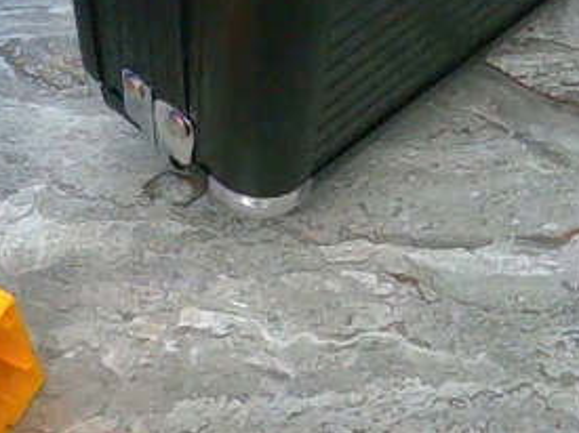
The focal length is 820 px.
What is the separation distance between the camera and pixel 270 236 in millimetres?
185

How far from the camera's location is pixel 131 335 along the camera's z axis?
0.168 meters

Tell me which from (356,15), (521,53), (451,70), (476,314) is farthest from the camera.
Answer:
(521,53)

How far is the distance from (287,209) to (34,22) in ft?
0.329

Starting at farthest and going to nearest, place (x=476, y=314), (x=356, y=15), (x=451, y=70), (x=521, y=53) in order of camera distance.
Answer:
(x=521, y=53) > (x=451, y=70) > (x=476, y=314) > (x=356, y=15)

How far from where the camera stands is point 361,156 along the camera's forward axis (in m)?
0.202

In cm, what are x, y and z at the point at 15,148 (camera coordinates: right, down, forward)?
(-6.7, -1.7, 19.6)

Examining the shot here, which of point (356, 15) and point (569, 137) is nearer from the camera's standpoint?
point (356, 15)

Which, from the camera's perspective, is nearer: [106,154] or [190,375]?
[190,375]

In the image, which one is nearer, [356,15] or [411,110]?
[356,15]

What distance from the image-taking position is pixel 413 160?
0.202 m

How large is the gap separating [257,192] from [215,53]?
35mm

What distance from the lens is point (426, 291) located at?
0.590 feet

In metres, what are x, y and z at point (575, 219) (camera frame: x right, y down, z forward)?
(0.065, 0.001, 0.195)

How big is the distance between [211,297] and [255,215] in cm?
2.0

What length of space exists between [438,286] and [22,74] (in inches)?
4.68

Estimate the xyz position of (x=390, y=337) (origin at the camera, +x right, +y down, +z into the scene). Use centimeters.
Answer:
(2.1, 2.5, 17.2)

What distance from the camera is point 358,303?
0.177 m

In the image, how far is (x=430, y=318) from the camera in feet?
0.577

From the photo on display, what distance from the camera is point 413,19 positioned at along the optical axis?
172 millimetres

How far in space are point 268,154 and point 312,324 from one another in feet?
0.128

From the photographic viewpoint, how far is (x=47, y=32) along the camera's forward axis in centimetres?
22.1

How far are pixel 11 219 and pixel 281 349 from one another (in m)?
0.068
